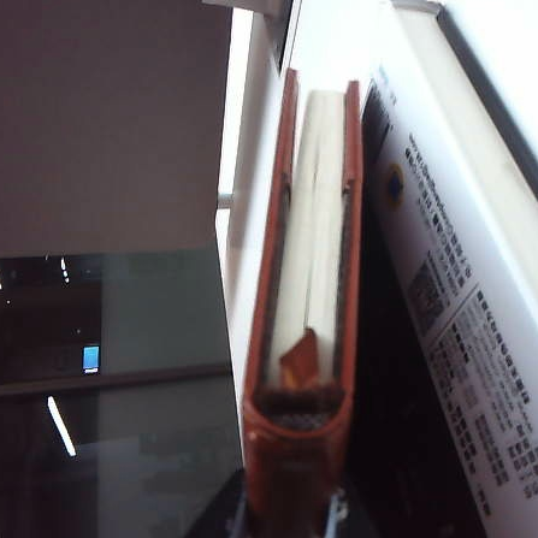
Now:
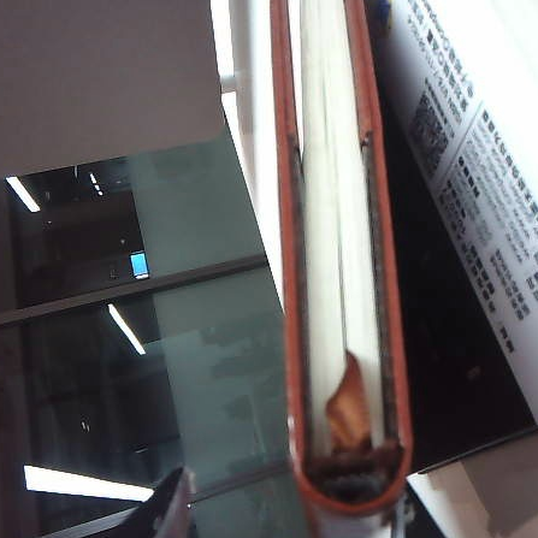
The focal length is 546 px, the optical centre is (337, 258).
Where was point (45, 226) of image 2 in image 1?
[2, 306]
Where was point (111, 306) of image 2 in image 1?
[51, 398]
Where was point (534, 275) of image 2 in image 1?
[516, 445]
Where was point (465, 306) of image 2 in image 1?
[445, 462]
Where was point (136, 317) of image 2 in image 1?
[75, 414]
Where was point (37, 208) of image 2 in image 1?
out of view
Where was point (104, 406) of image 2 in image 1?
[18, 510]
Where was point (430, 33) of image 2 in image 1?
[436, 217]
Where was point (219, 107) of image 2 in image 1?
[212, 221]
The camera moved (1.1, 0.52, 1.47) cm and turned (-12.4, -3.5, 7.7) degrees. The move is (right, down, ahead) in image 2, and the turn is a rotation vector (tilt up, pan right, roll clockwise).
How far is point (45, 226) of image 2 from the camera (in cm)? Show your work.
In image 1: (2, 306)
Lens distortion: small
Without the rotation = (2, 306) rotated by (12.4, 3.5, -7.7) degrees = (49, 229)
Shift in x = 49 − 45 = 4 px, too small to triangulate
Estimated depth ≈ 312.9 cm
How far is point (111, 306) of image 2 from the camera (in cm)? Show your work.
In image 1: (51, 398)
Lens distortion: small
Without the rotation = (51, 398) rotated by (12.4, 3.5, -7.7) degrees = (114, 307)
Shift in x = 114 − 111 = 3 px, too small to triangulate
Estimated depth ≈ 284.4 cm
